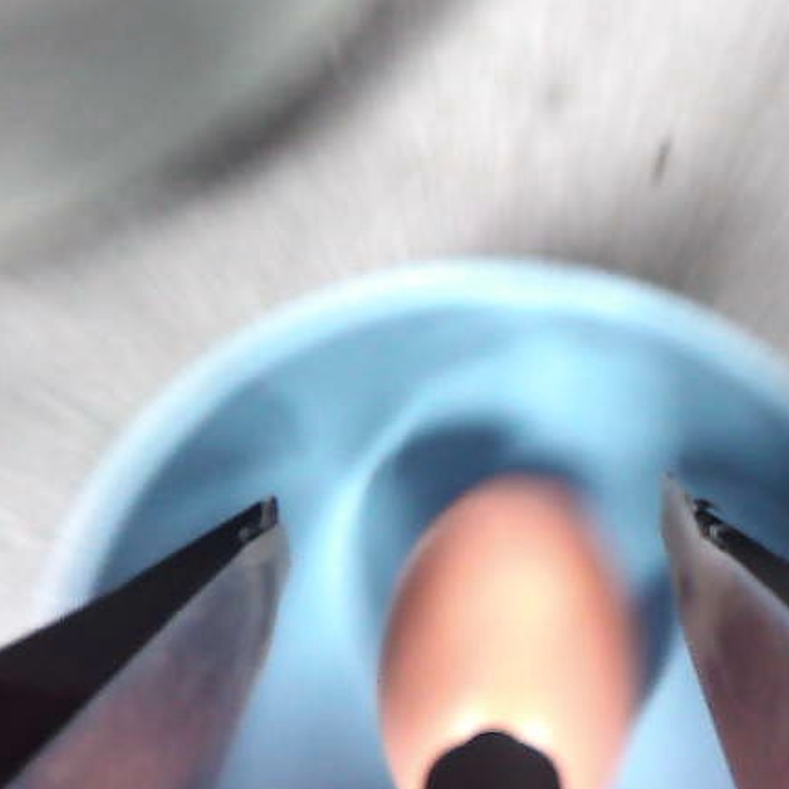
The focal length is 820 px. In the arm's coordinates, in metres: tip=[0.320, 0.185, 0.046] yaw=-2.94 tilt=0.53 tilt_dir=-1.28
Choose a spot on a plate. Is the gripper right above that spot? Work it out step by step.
Plate: pixel (246, 453)
Going straight down, the gripper lands at: (478, 519)
Gap right in the image ≈ -0.035 m
Gap up in the image ≈ 0.010 m
Image right, in the arm's axes = (cos(yaw), sin(yaw)) = (cos(-2.94), sin(-2.94)) = (-0.980, -0.200)
Image up, in the arm's axes = (-sin(yaw), cos(yaw)) = (0.200, -0.980)
Move = gap right × image right + gap up × image up = -0.035 × (-0.980, -0.200) + 0.010 × (0.200, -0.980) = (0.036, -0.003) m
Goal = tip + move = (0.320, 0.185) + (0.036, -0.003) = (0.356, 0.182) m
Length of the move = √(0.036² + (-0.003)²) = 0.036 m
Lined up (within 0.02 m)? 0.036 ≥ 0.02, so no
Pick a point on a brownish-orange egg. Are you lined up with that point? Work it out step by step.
Brownish-orange egg: pixel (513, 621)
Going straight down, the gripper lands at: (478, 519)
Gap right in the image ≈ 0.005 m
Gap up in the image ≈ -0.014 m
Image right, in the arm's axes = (cos(yaw), sin(yaw)) = (cos(-2.94), sin(-2.94)) = (-0.980, -0.200)
Image up, in the arm's axes = (-sin(yaw), cos(yaw)) = (0.200, -0.980)
Move = gap right × image right + gap up × image up = 0.005 × (-0.980, -0.200) + (-0.014) × (0.200, -0.980) = (-0.008, 0.013) m
Goal = tip + move = (0.320, 0.185) + (-0.008, 0.013) = (0.312, 0.198) m
Length of the move = √((-0.008)² + 0.013²) = 0.015 m
Lined up (within 0.02 m)? 0.015 < 0.02, so yes
